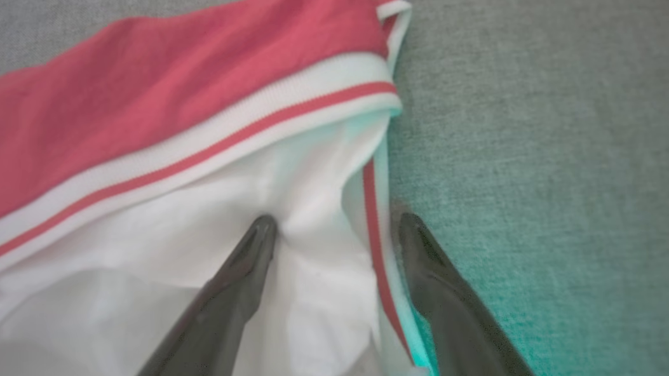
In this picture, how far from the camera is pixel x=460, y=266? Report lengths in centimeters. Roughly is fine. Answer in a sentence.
Pixel x=460, y=266 sits about 9cm away.
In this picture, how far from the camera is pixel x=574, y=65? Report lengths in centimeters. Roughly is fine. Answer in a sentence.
Pixel x=574, y=65 sits about 10cm away.
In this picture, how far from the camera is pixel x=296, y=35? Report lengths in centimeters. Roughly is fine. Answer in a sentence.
Pixel x=296, y=35 sits about 10cm away.
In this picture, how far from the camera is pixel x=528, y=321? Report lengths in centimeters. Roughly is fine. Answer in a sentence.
Pixel x=528, y=321 sits about 9cm away.
